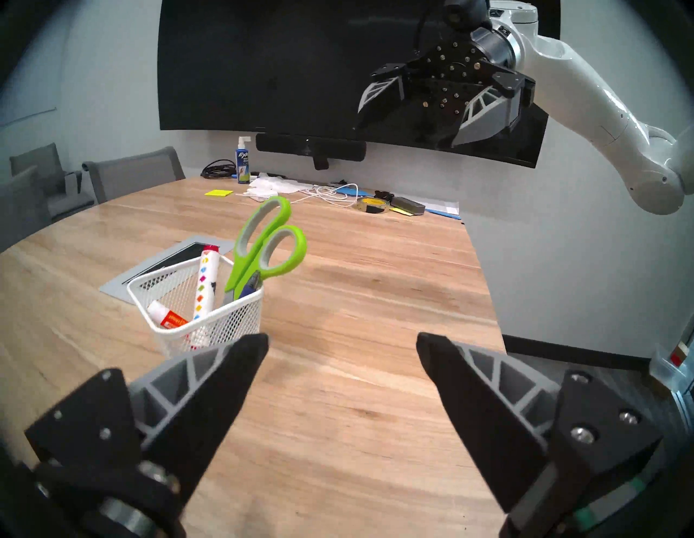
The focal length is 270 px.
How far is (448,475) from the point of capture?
0.199m

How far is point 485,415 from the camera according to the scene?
71 mm

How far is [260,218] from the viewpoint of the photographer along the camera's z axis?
247 millimetres

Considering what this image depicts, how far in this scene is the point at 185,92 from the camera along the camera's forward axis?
1.041 meters

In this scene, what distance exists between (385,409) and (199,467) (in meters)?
0.220

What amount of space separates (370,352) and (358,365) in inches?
1.06

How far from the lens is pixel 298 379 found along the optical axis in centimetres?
27.8

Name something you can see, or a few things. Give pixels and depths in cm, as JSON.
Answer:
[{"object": "slim blue pen", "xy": [250, 287], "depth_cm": 22.4}]

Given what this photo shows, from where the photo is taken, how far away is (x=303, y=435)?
0.224 metres

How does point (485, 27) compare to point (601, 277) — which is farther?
point (601, 277)

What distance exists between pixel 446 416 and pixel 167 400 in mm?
263

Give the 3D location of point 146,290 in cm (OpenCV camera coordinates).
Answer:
(-18.5, 2.2, 22.5)

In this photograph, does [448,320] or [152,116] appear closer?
[448,320]

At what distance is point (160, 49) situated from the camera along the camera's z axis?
0.961 meters

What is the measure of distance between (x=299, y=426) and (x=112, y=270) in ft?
1.450

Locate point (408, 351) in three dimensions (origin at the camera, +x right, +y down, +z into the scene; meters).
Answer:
(0.081, 0.107, 0.329)

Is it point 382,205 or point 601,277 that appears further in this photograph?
point 601,277

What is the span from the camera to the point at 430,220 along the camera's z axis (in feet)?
2.800
